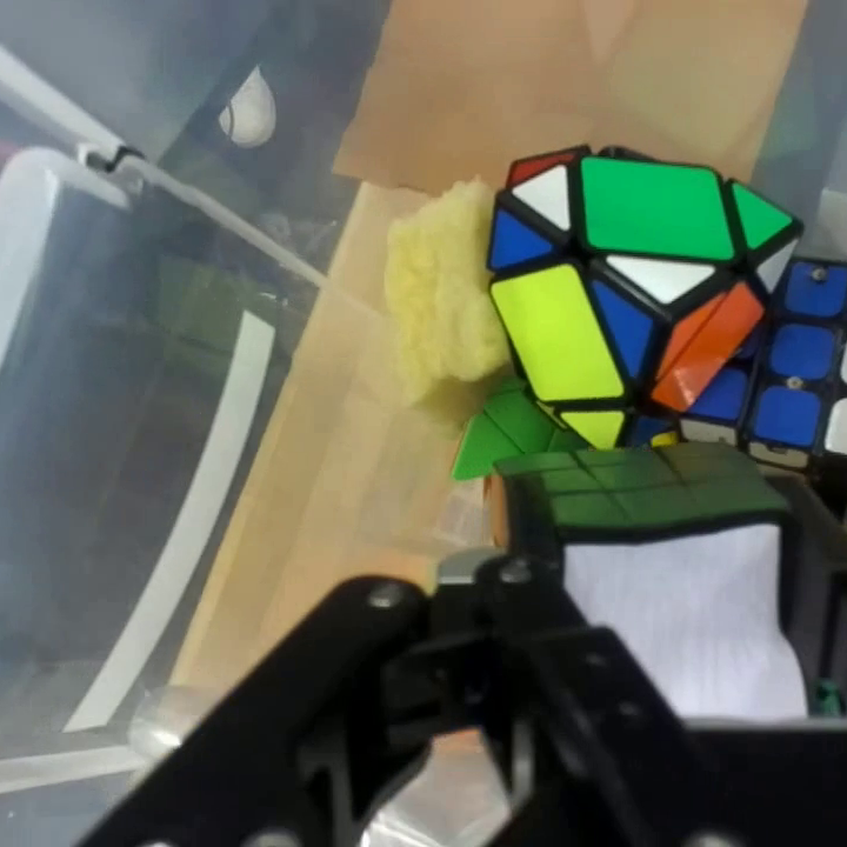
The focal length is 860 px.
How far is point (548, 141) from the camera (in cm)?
25.2
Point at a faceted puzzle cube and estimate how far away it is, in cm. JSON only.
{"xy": [640, 248], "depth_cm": 19.8}
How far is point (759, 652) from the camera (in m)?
0.154
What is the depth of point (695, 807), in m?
0.074
